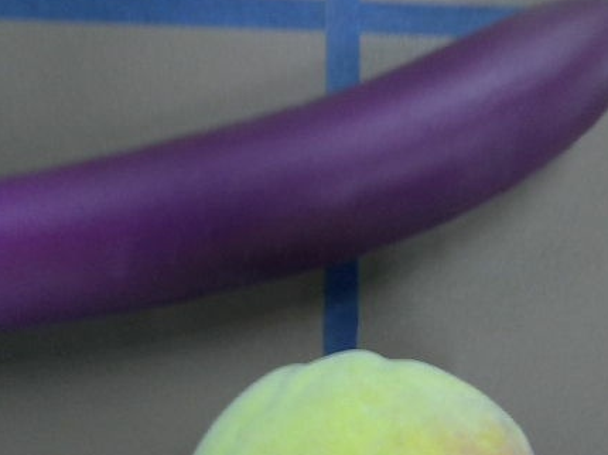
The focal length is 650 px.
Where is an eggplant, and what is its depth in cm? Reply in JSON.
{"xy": [304, 187], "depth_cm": 14.9}
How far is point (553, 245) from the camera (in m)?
0.191
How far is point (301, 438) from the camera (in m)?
0.141
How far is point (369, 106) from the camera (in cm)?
15.6
